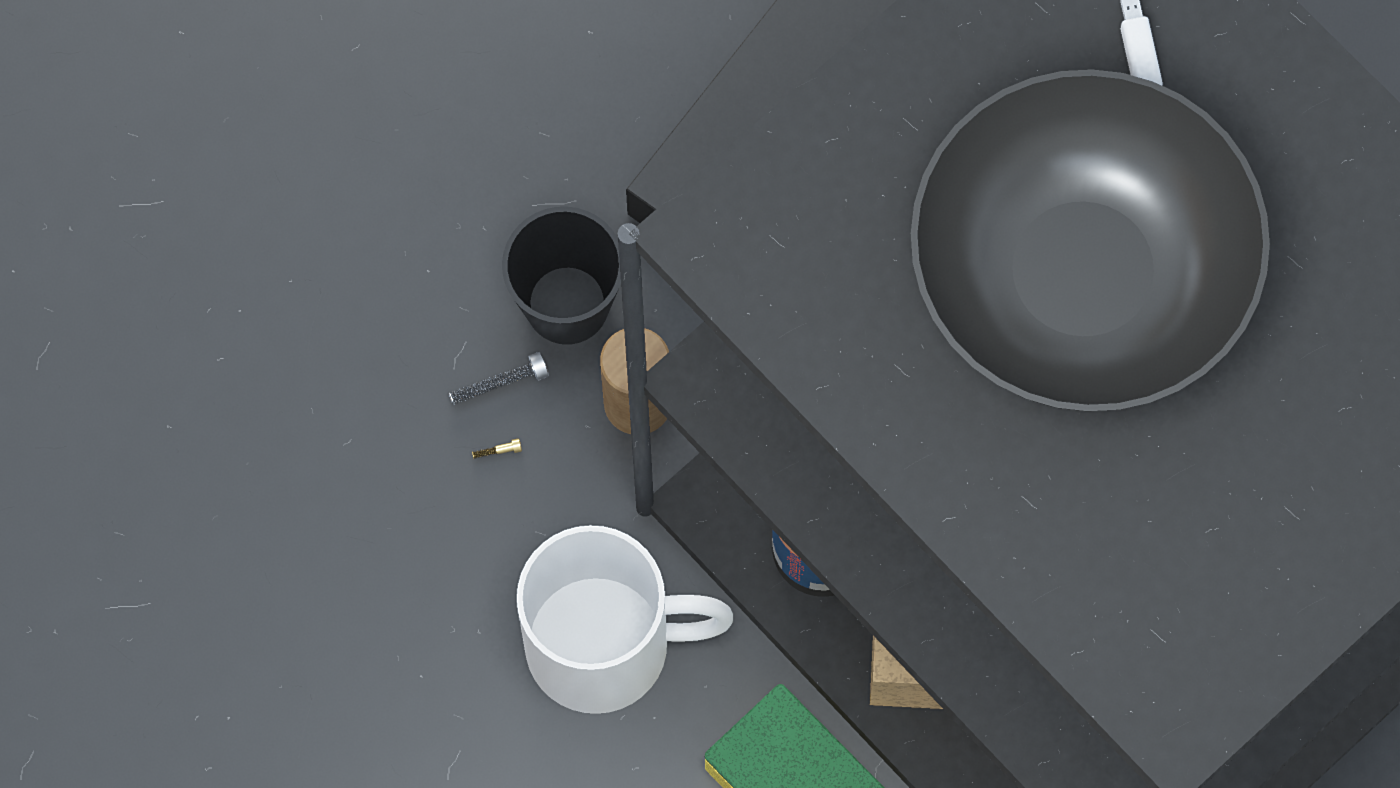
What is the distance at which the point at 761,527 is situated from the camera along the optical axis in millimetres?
2748

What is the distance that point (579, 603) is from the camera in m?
2.75

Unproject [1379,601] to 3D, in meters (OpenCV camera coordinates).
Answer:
(0.307, 0.094, 2.235)

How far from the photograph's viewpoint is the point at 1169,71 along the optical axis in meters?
2.31

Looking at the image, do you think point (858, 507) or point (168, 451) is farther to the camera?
point (168, 451)

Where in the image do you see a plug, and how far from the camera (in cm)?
(1139, 43), 229.6 cm

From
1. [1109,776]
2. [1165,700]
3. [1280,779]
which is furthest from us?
[1280,779]

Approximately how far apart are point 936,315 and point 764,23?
0.60 metres

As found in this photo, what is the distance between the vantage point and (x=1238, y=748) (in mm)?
2217

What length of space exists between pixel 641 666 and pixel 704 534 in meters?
0.11

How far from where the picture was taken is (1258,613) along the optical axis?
2.23m

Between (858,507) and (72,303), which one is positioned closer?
(858,507)

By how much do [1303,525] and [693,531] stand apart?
0.57 metres

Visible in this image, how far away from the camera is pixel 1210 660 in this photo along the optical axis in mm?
2228

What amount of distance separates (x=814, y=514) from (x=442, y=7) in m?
0.50

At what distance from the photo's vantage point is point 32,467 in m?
2.77

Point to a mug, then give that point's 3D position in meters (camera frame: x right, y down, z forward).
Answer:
[602,618], at (-0.054, 0.125, 2.745)

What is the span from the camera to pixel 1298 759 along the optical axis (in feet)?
8.89

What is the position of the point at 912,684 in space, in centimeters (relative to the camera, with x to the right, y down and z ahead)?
(11.5, 15.7, 266.4)
